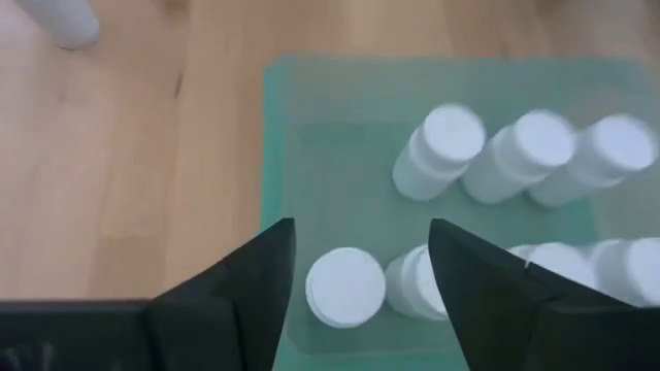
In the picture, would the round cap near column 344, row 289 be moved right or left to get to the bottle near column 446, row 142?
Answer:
right
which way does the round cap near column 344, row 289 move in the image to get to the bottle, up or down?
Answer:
up
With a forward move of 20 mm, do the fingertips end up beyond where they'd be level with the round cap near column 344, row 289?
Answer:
no
